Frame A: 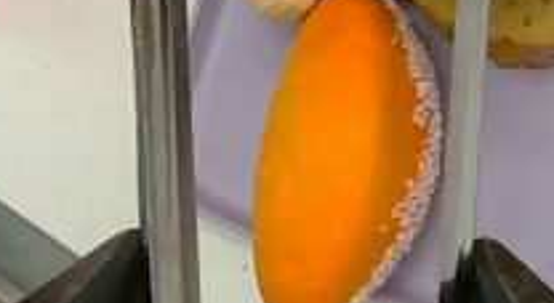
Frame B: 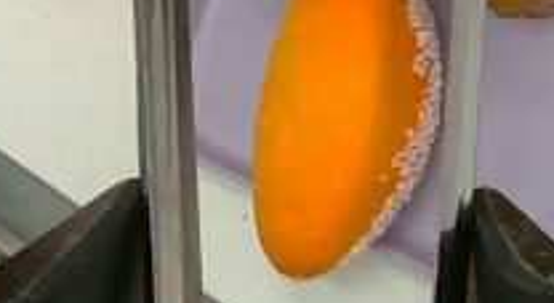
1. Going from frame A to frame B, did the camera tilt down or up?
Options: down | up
down
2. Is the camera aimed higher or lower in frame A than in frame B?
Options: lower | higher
higher
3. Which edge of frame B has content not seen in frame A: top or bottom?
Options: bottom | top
bottom
